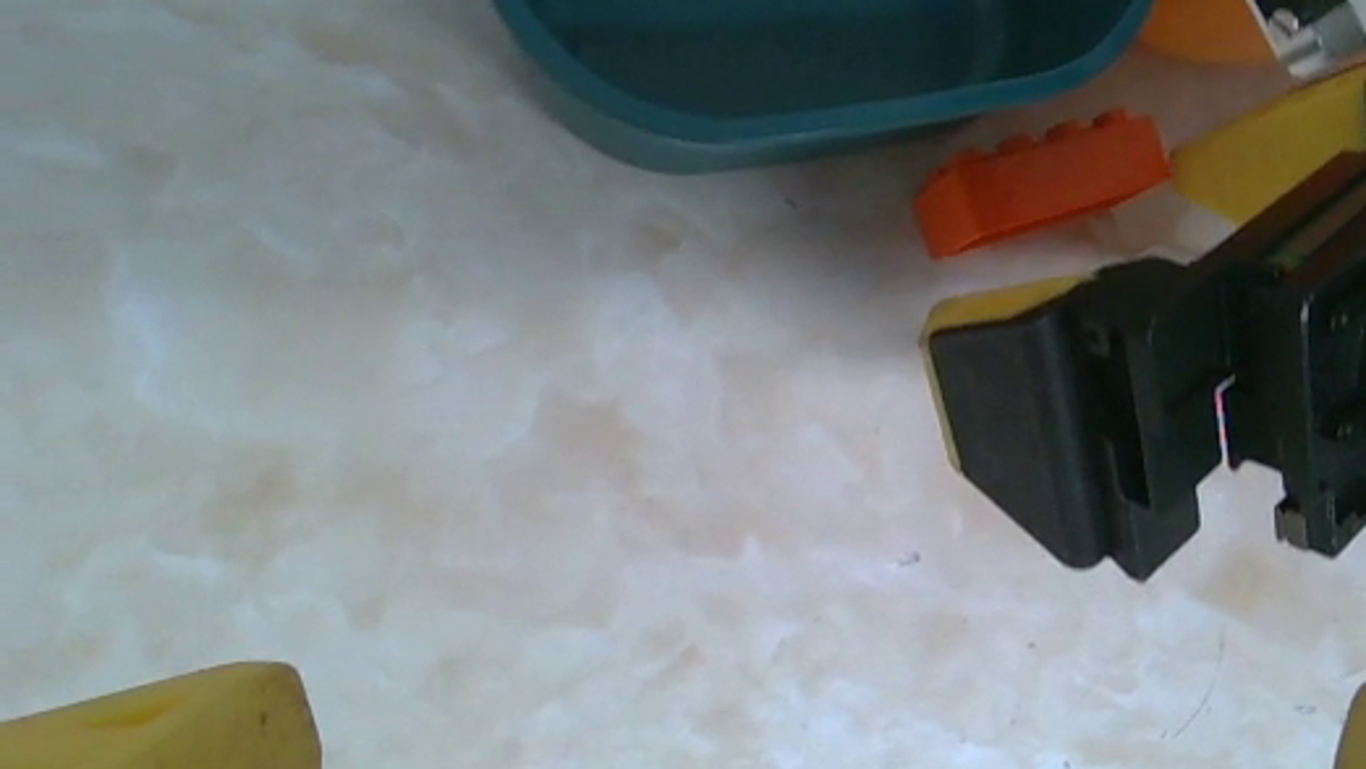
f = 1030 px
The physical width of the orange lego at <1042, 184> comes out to 24 mm.
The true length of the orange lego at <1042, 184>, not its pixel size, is 71 mm.
